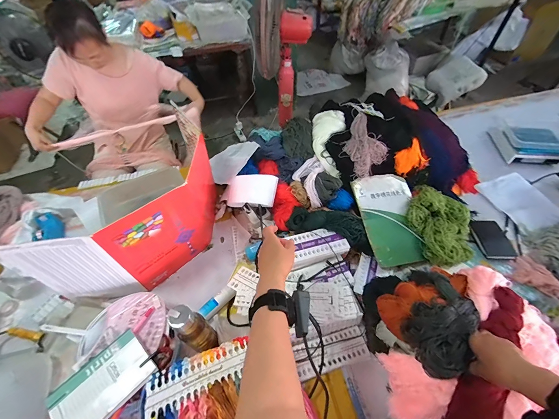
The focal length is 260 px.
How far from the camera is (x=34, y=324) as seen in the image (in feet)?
2.44

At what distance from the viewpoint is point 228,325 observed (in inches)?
28.43

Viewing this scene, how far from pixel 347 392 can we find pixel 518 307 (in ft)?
1.35

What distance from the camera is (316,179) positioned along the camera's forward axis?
2.861 ft

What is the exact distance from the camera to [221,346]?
1.864 feet

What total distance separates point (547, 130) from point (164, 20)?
240.5cm

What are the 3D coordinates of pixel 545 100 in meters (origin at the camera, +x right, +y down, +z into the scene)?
(1.557, -0.641, 1.504)

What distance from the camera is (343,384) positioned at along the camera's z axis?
63.0cm

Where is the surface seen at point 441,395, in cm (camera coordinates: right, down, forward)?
(31.3, 36.0, 49.7)

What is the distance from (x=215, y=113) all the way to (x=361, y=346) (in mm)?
2090

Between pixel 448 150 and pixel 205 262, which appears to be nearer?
pixel 205 262

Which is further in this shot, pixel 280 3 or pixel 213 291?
pixel 280 3

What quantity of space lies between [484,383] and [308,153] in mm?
767

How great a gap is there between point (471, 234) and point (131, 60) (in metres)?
1.58

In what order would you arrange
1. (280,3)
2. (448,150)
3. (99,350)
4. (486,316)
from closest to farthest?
(486,316) < (99,350) < (448,150) < (280,3)

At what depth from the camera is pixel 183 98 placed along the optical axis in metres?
1.33

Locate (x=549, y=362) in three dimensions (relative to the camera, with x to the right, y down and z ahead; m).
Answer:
(0.517, 0.293, 0.492)

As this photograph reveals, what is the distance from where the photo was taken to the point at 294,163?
0.95 metres

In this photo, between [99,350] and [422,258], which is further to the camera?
[422,258]

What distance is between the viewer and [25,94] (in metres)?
2.01

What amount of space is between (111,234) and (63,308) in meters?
0.39

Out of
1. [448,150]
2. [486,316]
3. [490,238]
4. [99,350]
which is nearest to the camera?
[486,316]

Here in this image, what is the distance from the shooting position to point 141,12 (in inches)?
71.10
